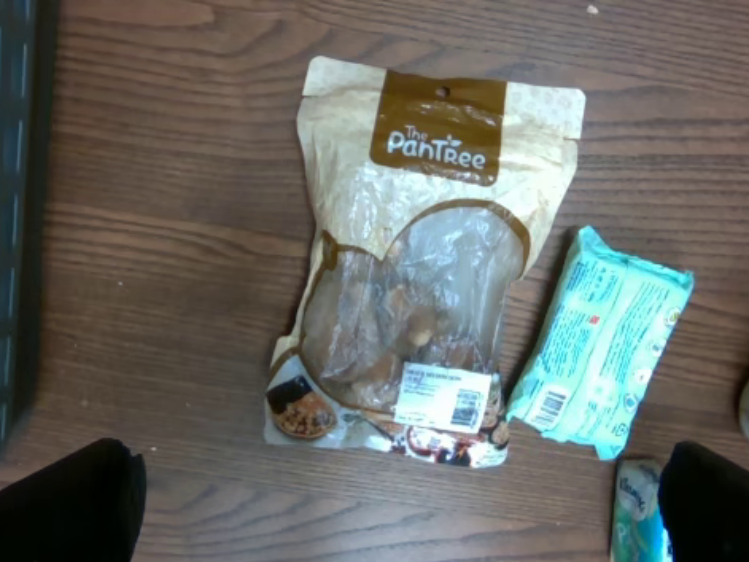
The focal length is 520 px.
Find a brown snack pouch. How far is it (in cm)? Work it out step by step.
Position in the image: (441, 156)
Endpoints: (397, 451), (444, 79)
Size in the image = √((444 - 397)² + (451 - 79)²) = 375 px
Physical size ≈ 21.4 cm
Depth = focal length · physical size / size in the image = 520 · 21.4 / 375 = 29.7 cm
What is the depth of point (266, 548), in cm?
33.3
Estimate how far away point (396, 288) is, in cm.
28.3
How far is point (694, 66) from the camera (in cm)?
30.6
